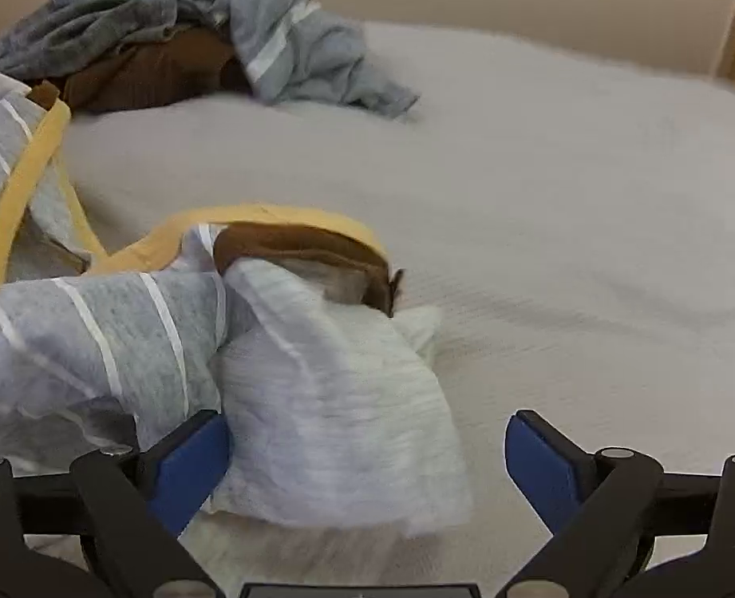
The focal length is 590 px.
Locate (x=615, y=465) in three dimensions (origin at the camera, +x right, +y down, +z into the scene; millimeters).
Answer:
(41, 28, 89)

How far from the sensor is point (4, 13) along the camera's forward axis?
116.5 cm

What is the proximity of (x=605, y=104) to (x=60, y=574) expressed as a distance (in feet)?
1.856

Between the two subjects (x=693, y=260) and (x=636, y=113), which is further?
(x=636, y=113)

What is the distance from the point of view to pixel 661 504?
81 mm

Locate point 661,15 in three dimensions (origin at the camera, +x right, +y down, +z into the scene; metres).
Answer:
(1.052, -1.000, 1.744)

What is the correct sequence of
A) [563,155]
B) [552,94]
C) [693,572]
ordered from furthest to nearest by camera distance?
1. [552,94]
2. [563,155]
3. [693,572]

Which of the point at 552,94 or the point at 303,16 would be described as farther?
the point at 552,94

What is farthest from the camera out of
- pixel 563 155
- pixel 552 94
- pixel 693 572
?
pixel 552 94

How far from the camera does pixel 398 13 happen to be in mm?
1517

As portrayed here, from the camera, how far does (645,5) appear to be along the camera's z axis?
67.20 inches

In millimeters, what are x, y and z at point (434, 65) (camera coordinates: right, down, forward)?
(63, -219, 524)

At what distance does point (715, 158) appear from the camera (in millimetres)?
448

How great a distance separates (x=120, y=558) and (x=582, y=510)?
0.061 metres

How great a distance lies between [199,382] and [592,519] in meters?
0.109

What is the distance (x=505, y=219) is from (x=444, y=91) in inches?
8.32

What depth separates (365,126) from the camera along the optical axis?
1.221 ft

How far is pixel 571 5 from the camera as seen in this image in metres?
1.637

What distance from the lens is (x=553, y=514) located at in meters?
0.098

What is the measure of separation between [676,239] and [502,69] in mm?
312

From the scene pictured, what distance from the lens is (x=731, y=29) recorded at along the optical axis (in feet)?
6.045

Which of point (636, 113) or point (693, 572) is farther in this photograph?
point (636, 113)

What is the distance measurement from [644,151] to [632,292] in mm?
230
